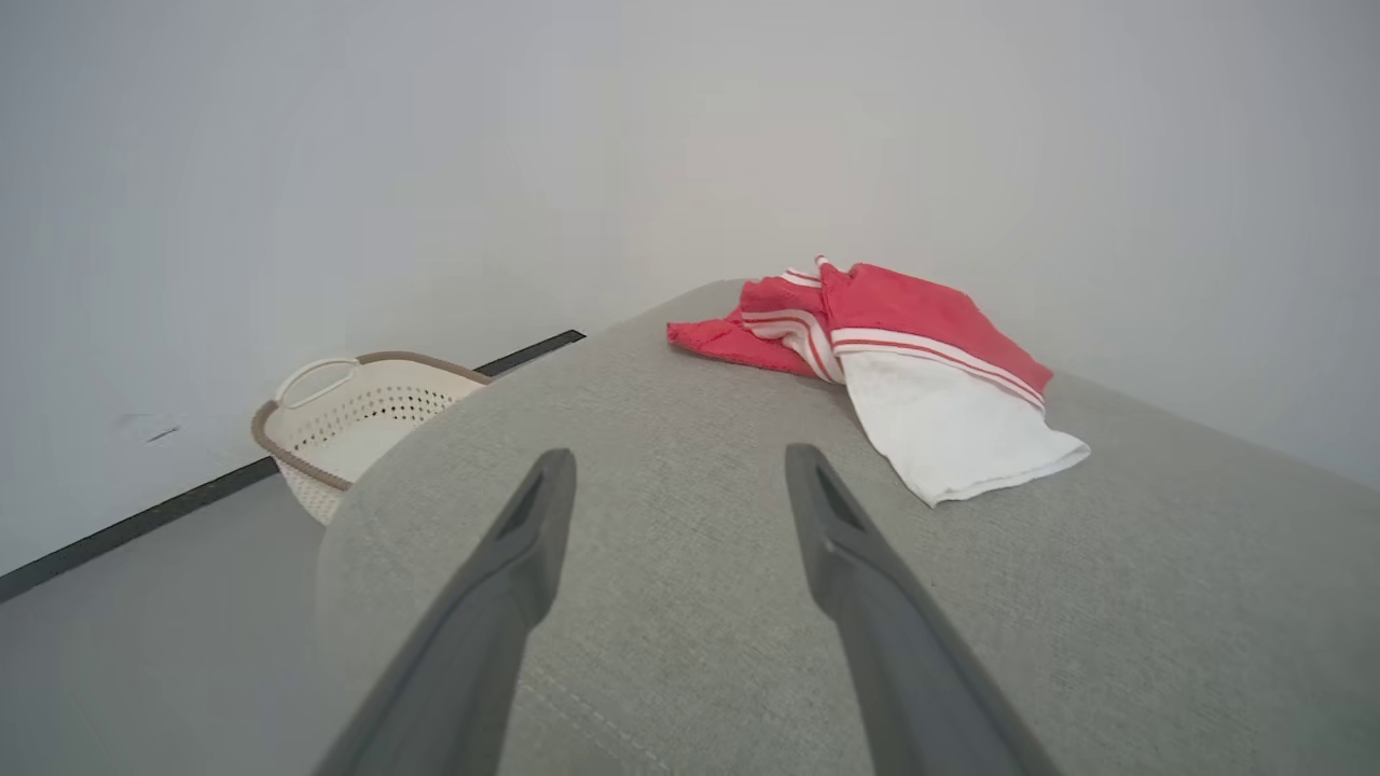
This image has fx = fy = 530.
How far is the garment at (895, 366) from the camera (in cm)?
35.5
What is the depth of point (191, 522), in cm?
63.7
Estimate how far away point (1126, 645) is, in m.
0.235
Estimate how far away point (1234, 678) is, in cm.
22.3
